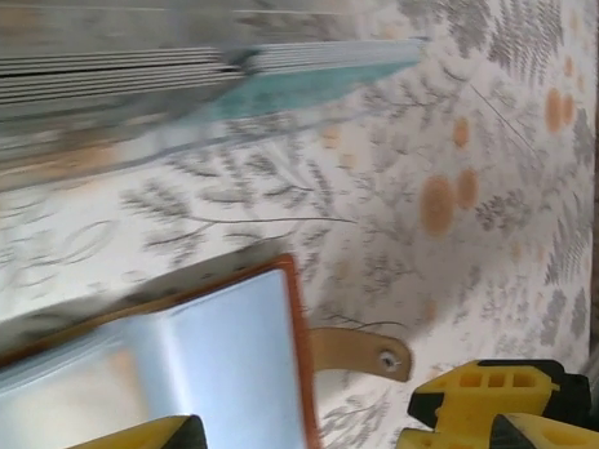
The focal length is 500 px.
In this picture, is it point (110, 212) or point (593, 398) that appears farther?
point (593, 398)

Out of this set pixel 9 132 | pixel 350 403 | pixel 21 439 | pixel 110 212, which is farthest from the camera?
pixel 350 403

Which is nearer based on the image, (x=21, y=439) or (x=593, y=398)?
(x=21, y=439)

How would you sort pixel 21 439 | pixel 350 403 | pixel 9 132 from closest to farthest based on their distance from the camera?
1. pixel 9 132
2. pixel 21 439
3. pixel 350 403

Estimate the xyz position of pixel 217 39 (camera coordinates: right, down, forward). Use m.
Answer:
(-0.030, -0.070, 0.196)

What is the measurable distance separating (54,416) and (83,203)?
6.5cm

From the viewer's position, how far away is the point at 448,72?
1.034ft

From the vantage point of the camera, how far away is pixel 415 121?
29.2 centimetres

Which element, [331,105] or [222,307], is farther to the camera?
[331,105]

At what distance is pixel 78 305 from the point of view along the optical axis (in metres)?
0.165

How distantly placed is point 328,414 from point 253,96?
16.6 cm

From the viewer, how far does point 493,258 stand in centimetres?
37.9

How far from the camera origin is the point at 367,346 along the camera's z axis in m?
0.222

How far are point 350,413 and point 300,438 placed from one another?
0.050 meters

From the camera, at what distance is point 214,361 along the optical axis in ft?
0.617

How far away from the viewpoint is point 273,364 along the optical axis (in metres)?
0.209

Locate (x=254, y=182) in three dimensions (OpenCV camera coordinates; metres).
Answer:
(-0.018, -0.017, 0.212)

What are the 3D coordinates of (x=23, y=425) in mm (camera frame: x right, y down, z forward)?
(-78, 57, 145)

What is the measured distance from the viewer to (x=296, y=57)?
148mm

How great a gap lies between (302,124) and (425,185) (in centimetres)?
10.7

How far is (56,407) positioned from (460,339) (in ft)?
0.896

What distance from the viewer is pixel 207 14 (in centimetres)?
19.3

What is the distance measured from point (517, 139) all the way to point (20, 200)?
0.357m
